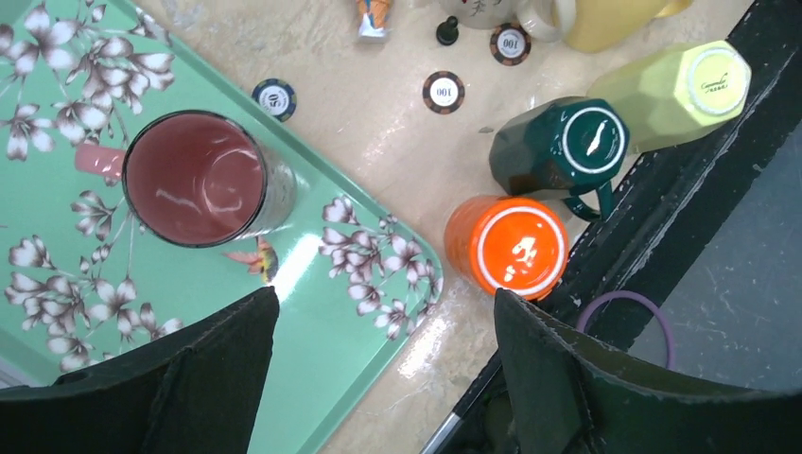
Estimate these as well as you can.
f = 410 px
Relative to the dark green mug at (558, 150), is the green tray at (107, 288) up or down in the image?
Down
Gripper needs to line up with the green tray at (107, 288). Right or left?
Left
where is the black pawn at (446, 33) relative to the green tray at (107, 288) in camera left/right, up/down, forward/back terms? Measure in metres. Roughly is fine.
0.31 meters right, then 0.23 meters up, then 0.01 meters forward
Is the dark green mug at (558, 150) to the left or right of the green tray at (107, 288) in the image?
Right
Imagine someone sliding the green tray at (107, 288) over to the orange mug at (505, 231). Right or left, in the image?
Right
To bring the dark green mug at (558, 150) over to the orange mug at (505, 231), does the robot need to move it down or up in the image?
Down
